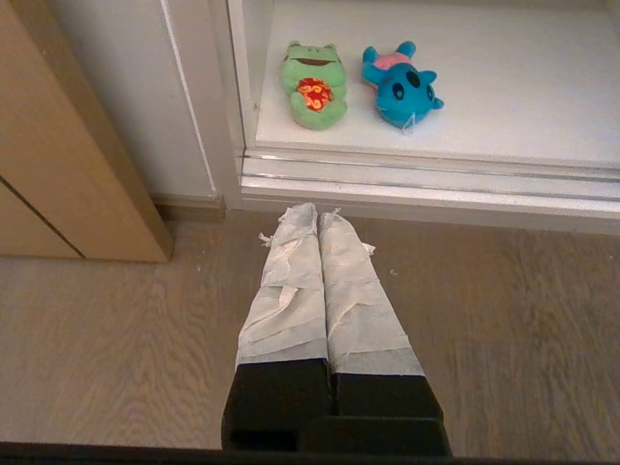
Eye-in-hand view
**ok so the point at (584, 20) and the point at (241, 57), which one is further away from the camera in this shot
Reply in plain English.**
That would be the point at (584, 20).

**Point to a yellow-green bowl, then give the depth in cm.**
I can't spot any yellow-green bowl.

**Estimate, in the real 3D scene, the distance from the point at (43, 335) to the point at (447, 252). Round it. Reply in plain English.**
Looks like 73 centimetres.

